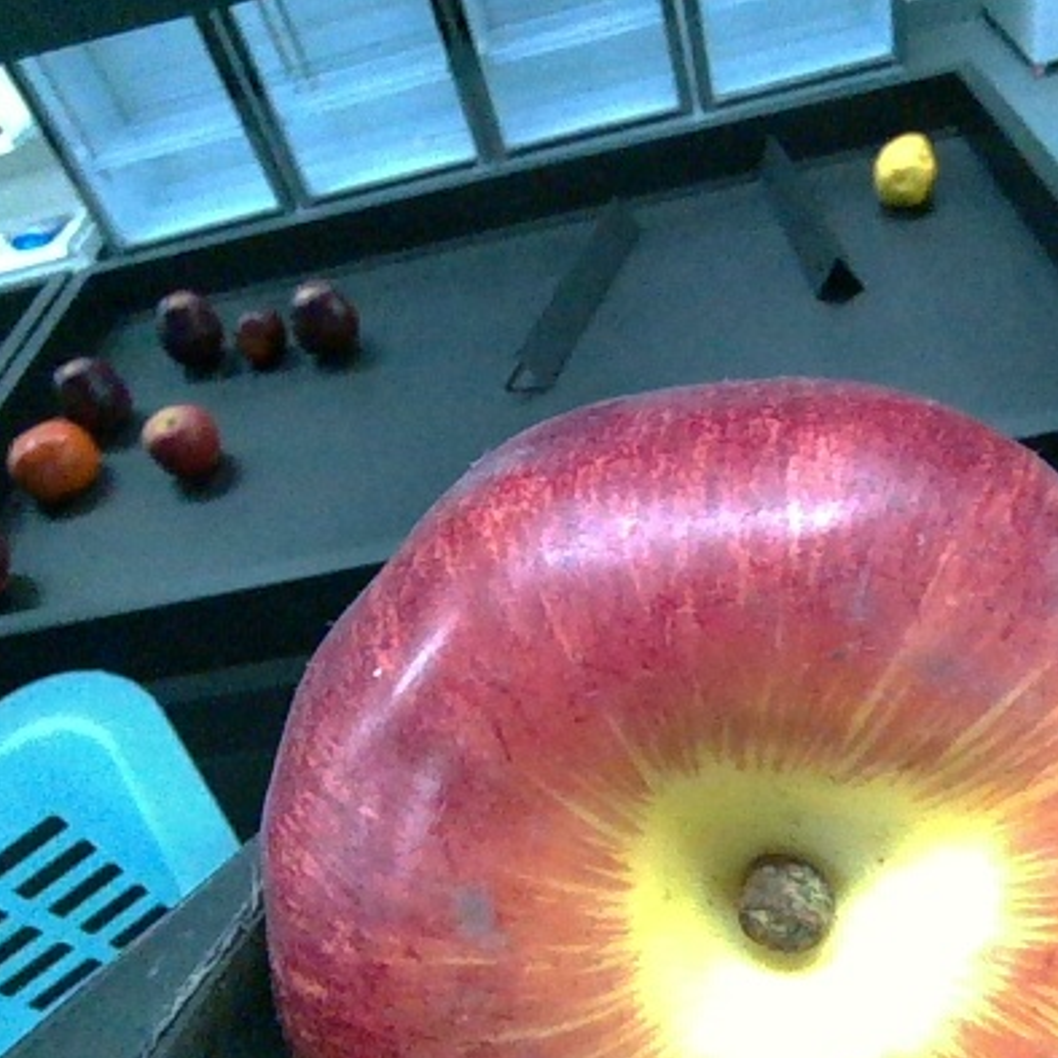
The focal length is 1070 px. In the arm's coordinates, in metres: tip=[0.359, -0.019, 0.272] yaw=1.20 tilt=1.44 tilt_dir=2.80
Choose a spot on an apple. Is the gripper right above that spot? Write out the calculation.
Apple: pixel (761, 814)
Spot straight below the gripper: (722, 851)
Gap right in the picture ~ 0.006 m
Gap up in the picture ~ -0.018 m, ignoring height (the point only appears above the landing spot because of the viewpoint)
Picture right, in the arm's axes = (cos(yaw), sin(yaw)) = (cos(1.20), sin(1.20)) = (0.362, 0.932)
Picture up, in the arm's axes = (-sin(yaw), cos(yaw)) = (-0.932, 0.362)
Move = gap right * picture right + gap up * picture up = 0.006 * (0.362, 0.932) + (-0.018) * (-0.932, 0.362) = (0.019, -0.001) m
Goal = tip + move = (0.359, -0.019) + (0.019, -0.001) = (0.378, -0.020) m
Distance to move = sqrt(0.019**2 + (-0.001)**2) = 0.019 m
Lined up (within 0.02 m)? 0.019 < 0.02, so yes
